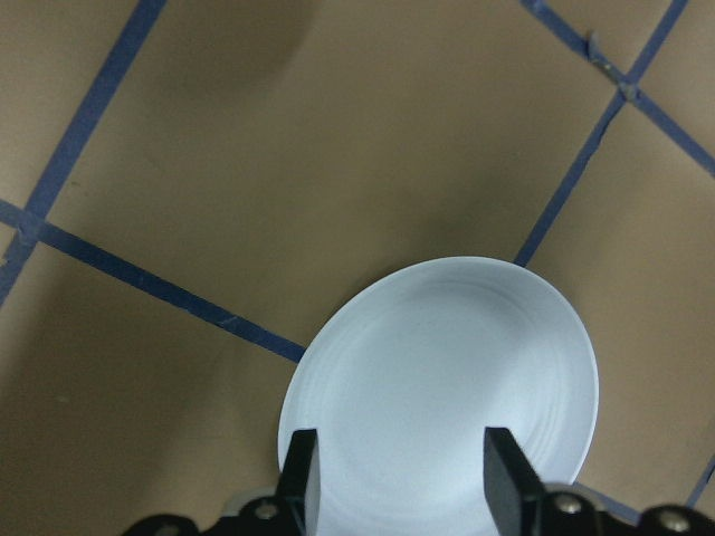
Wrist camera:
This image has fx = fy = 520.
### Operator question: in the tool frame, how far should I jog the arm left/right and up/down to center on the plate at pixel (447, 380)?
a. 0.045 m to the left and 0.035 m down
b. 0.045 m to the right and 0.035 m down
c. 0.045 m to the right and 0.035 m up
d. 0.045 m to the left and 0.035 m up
b

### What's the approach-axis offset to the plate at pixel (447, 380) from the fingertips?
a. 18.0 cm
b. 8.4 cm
a

